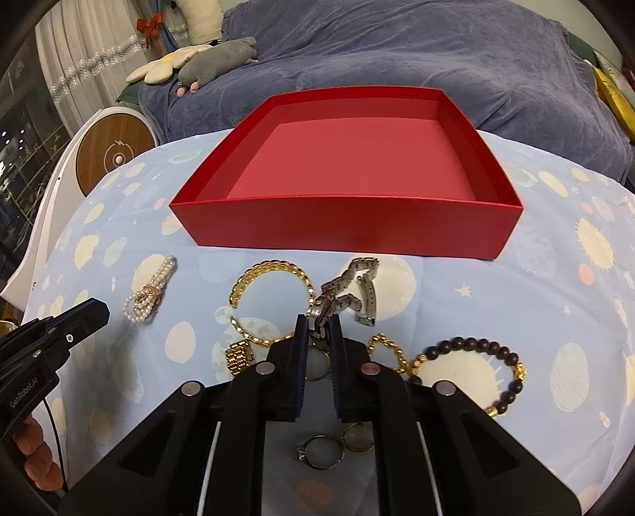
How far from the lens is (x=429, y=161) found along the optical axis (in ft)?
0.708

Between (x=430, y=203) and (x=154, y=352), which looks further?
(x=154, y=352)

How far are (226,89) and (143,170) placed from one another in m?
0.626

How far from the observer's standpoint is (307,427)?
0.104 m

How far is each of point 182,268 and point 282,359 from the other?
0.144 meters

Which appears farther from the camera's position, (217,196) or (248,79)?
(248,79)

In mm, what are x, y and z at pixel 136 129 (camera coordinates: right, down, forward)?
(-845, -599, 786)

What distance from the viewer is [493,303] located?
12.3cm

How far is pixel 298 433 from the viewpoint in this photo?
10.2cm

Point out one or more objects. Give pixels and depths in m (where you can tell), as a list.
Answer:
- gold woven open bangle [270, 294]
- silver link metal watch [349, 290]: 0.148 m

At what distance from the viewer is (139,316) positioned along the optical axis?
5.97 inches

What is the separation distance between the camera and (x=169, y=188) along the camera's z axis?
0.280 metres

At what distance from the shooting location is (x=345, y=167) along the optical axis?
0.227 m

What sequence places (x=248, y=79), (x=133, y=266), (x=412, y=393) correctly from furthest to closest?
(x=248, y=79) > (x=133, y=266) > (x=412, y=393)

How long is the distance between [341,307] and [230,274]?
0.085 metres

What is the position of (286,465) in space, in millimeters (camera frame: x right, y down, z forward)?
(-16, 107, 91)

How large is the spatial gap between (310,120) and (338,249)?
9.52 inches

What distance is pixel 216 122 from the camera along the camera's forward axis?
82.2 centimetres
